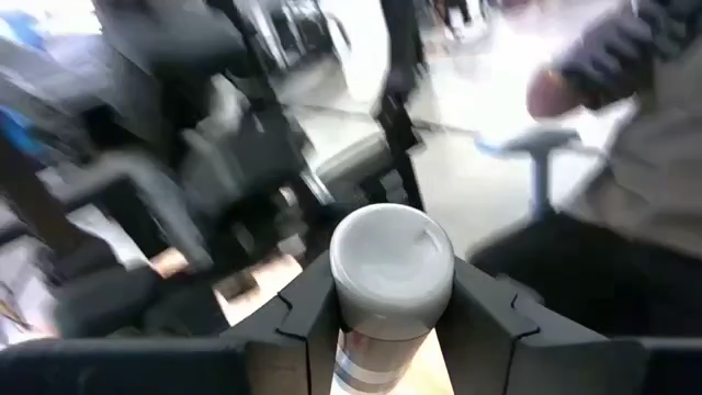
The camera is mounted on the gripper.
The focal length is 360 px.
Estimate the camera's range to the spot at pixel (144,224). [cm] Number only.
98.3
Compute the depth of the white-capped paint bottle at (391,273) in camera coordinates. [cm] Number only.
8.3
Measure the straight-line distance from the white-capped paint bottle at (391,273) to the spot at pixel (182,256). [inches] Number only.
6.2
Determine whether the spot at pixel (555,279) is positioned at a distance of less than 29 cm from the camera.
No.
